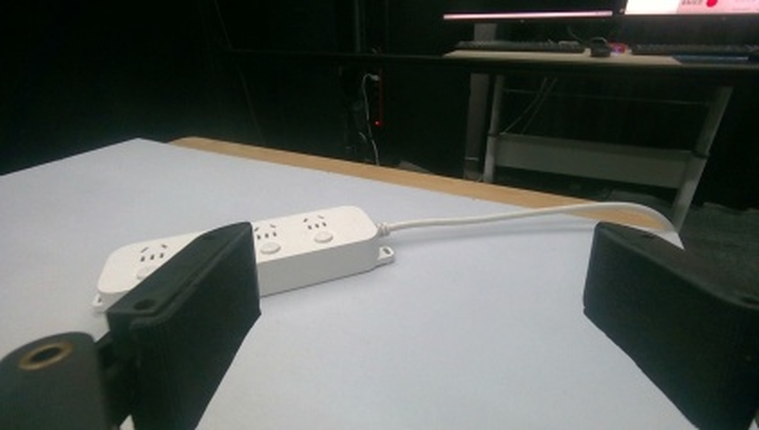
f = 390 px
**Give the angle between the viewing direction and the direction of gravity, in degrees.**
64°

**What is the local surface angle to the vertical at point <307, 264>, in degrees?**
3°

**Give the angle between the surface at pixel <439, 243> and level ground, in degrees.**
0°

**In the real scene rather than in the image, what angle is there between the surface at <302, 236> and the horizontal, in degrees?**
1°

